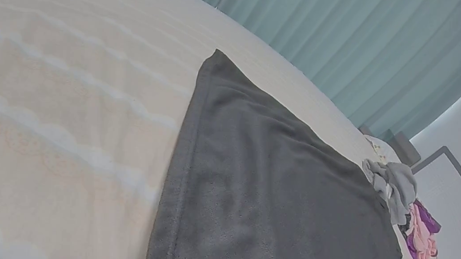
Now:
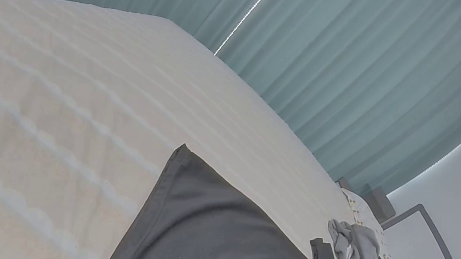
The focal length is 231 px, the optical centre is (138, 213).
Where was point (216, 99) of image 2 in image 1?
[228, 40]
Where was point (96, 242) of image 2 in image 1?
[134, 158]
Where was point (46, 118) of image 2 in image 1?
[53, 45]
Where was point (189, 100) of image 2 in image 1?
[202, 38]
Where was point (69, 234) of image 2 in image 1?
[99, 150]
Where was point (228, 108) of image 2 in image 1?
[242, 48]
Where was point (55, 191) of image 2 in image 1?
[75, 107]
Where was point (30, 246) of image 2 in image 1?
[50, 165]
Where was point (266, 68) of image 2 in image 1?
[269, 17]
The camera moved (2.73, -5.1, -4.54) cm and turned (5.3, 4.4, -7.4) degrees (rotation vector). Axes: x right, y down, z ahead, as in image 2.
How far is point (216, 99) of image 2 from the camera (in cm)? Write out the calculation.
Match in image 1: (228, 40)
Lens distortion: too large to triangulate
Estimated depth ≈ 60.0 cm
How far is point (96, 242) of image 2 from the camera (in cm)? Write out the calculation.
Match in image 1: (134, 158)
Lens distortion: small
Without the rotation = (134, 158) rotated by (-5.3, -4.4, 7.4) degrees = (122, 179)
Disparity in y = 179 - 242 = -63 px
Pixels from centre = 179 - 213 = -34 px
Depth = (focal length × move down - pixels from centre × move ahead) / disparity = (231 × (-5.1) - (-34) × (-4.54)) / (-63) = (-1178.1 - 154.36) / (-63) = -1332.46 / (-63) = 21.2 cm
